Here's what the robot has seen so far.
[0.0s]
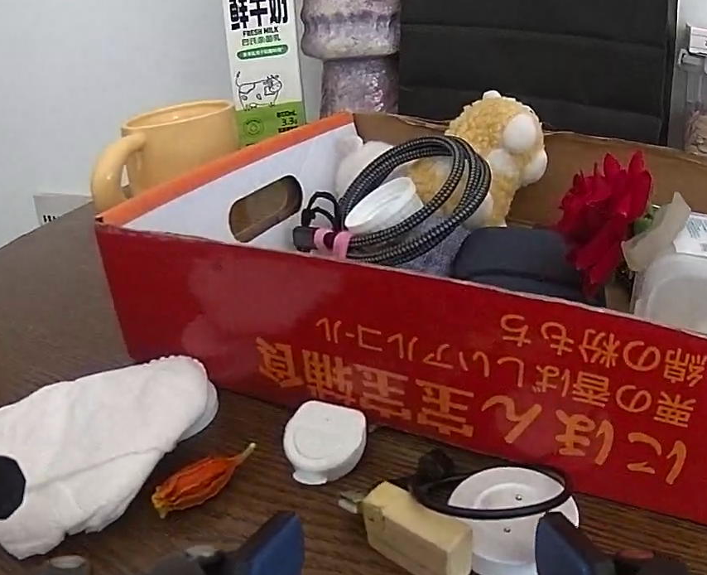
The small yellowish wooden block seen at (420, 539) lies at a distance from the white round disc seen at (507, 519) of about 1.2 inches.
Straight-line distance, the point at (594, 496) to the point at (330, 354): 4.0 inches.
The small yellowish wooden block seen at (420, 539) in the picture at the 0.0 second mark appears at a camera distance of 6.0 inches.
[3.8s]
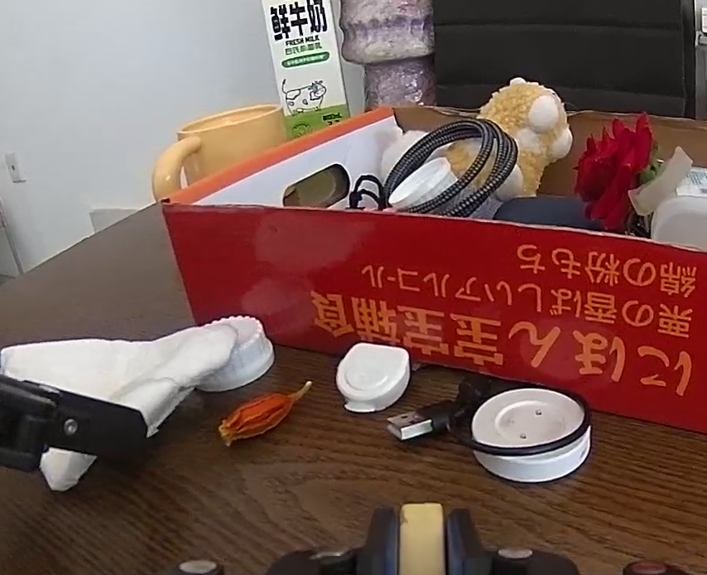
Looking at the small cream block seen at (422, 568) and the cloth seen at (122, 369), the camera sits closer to the small cream block.
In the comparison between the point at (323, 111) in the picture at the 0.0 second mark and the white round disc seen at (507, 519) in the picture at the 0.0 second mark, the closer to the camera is the white round disc seen at (507, 519) in the picture at the 0.0 second mark.
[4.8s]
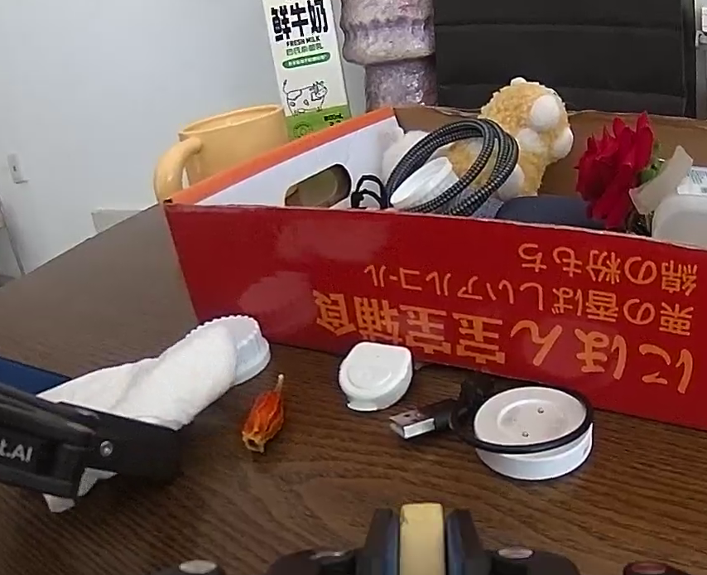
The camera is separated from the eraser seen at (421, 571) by 4.0 inches.
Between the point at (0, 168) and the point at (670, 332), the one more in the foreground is the point at (670, 332).
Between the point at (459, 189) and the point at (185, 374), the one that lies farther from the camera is the point at (459, 189).
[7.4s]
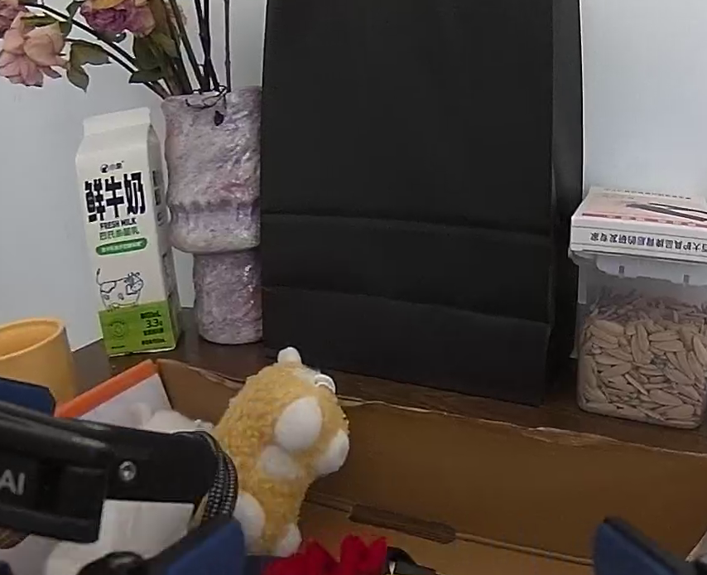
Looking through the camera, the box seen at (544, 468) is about 10.1 inches away.
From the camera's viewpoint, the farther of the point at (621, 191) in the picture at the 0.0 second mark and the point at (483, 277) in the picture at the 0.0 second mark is the point at (483, 277) in the picture at the 0.0 second mark.
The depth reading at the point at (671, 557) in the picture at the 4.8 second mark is 5.7 inches.
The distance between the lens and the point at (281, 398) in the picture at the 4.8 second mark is 9.4 inches.
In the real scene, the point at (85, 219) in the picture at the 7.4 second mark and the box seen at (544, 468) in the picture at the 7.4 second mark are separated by 18.4 inches, point to point.
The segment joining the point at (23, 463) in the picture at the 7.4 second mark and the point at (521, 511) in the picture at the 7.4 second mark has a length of 9.0 inches.
